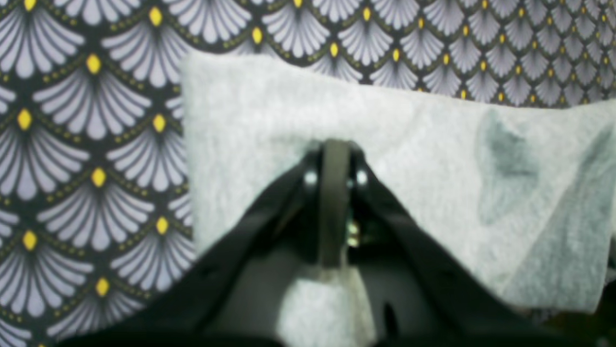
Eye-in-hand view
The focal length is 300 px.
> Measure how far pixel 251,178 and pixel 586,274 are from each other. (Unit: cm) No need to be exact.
roughly 19 cm
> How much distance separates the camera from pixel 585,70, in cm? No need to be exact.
roughly 25 cm
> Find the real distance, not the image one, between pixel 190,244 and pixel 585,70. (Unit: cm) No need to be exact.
roughly 34 cm
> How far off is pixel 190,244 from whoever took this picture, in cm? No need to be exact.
roughly 13 cm
